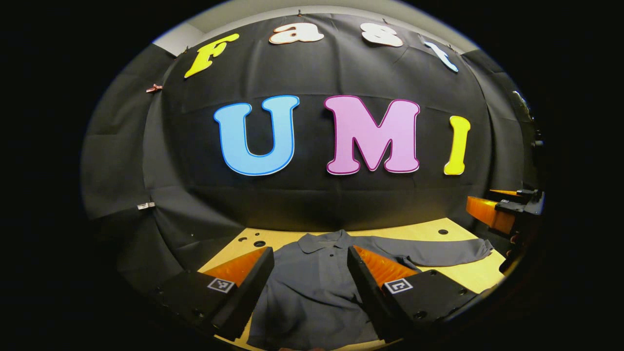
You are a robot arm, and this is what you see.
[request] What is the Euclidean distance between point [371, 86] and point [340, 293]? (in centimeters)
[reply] 70.3 cm.
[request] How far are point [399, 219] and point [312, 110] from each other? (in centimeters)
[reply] 60.6 cm.
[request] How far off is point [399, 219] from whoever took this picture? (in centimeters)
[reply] 58.5 cm.
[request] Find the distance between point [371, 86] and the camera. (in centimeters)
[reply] 40.8 cm.
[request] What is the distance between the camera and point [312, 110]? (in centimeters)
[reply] 46.2 cm.
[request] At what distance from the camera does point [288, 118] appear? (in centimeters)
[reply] 47.7 cm.
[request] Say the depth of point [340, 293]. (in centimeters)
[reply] 28.6 cm.
